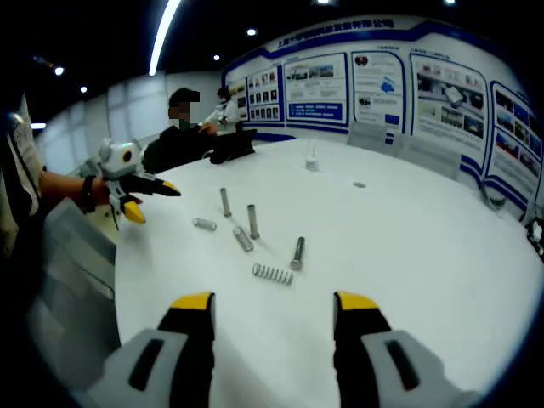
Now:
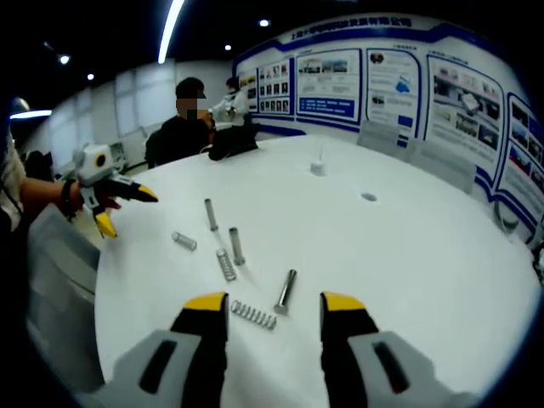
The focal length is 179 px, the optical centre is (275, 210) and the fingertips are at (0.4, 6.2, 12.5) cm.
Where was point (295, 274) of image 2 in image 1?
[304, 241]
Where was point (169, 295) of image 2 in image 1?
[194, 269]
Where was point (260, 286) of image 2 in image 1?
[275, 253]
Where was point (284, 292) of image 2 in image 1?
[297, 252]
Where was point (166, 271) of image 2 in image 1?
[189, 250]
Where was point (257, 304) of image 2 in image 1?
[275, 265]
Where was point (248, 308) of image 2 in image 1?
[267, 269]
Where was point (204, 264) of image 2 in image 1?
[223, 242]
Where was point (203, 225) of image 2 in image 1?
[218, 213]
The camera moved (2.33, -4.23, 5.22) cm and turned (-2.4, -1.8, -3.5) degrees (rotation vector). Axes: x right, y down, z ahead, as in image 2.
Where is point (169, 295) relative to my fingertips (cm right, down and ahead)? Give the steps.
In image 1: (194, 269)
Lens distortion: too large to triangulate
Estimated depth ≈ 18.2 cm
Right of the camera ≈ -13.6 cm
Down from the camera ≈ 10.9 cm
From the fingertips = (right, down, depth) - fingertips = (-13.6, 10.9, 18.2) - (0.4, 6.2, 12.5) = (-14.0, 4.7, 5.7) cm
Between the fingers? no
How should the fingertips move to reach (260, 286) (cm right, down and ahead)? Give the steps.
In image 1: (275, 253)
Lens distortion: too large to triangulate
Estimated depth ≈ 20.6 cm
Right of the camera ≈ -1.8 cm
Down from the camera ≈ 9.3 cm
From the fingertips = (right, down, depth) - fingertips = (-1.8, 9.3, 20.6) - (0.4, 6.2, 12.5) = (-2.2, 3.1, 8.1) cm
Between the fingers? no
